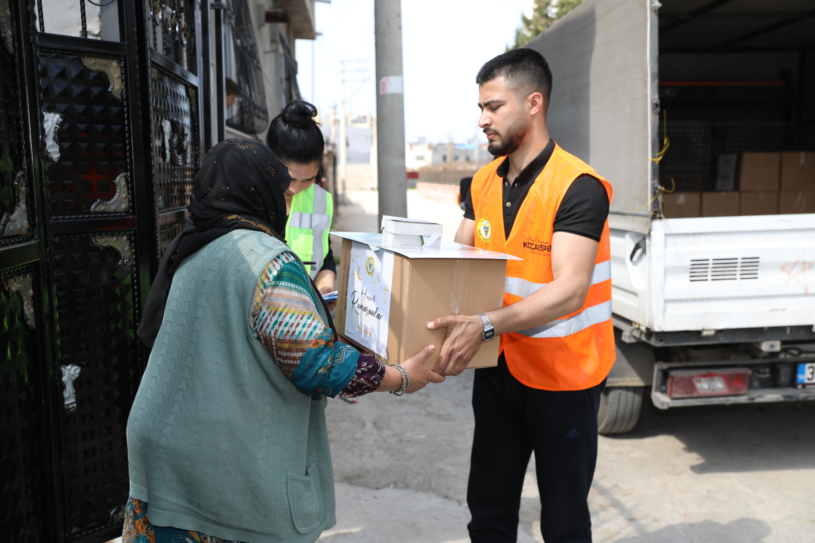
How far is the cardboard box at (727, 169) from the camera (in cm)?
607.8
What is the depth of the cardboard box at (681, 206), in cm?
514.1
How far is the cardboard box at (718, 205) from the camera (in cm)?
521.1
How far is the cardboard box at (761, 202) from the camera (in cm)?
532.0
